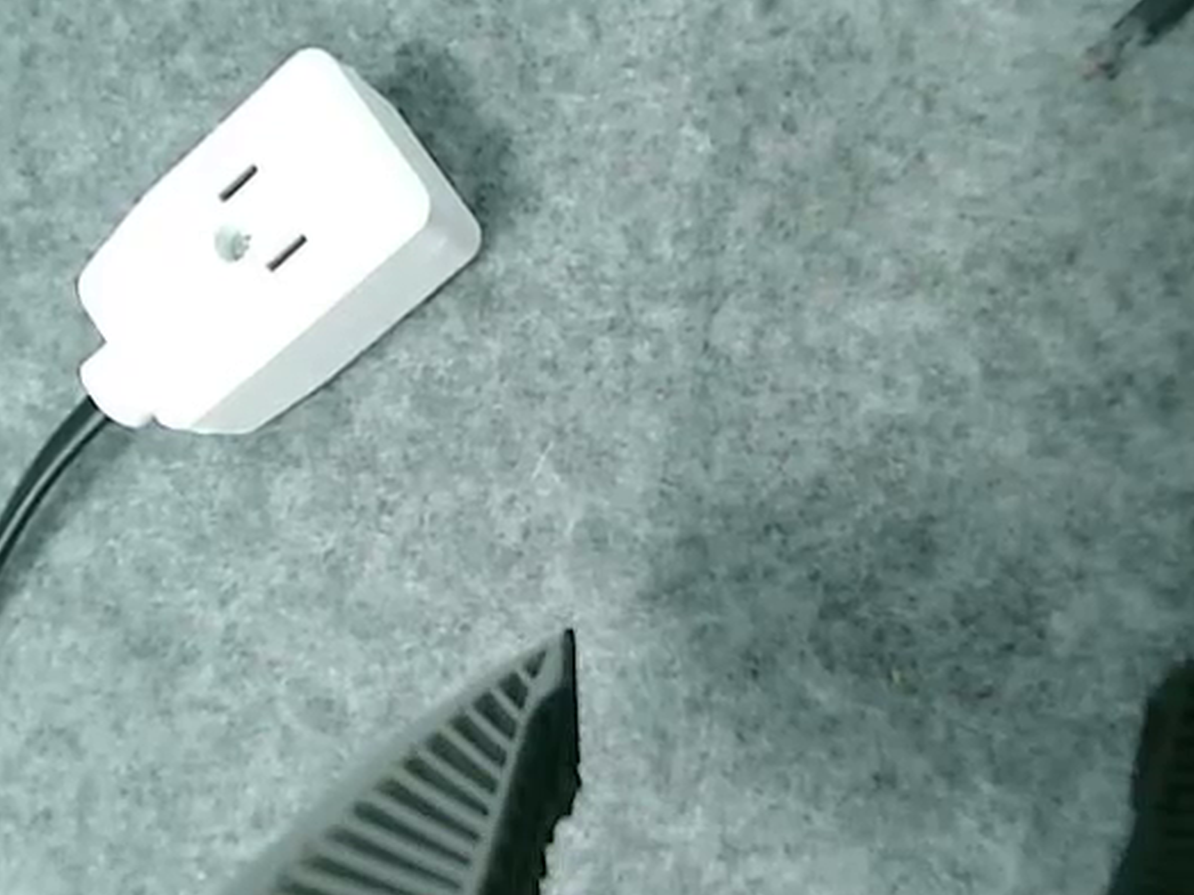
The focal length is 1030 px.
Q: Could you tell me how long the white plug is in the real world? No need to be exact.
A: 0.05 m.
Q: What's the camera depth reading for the white plug? No need to be exact.
A: 0.11 m.
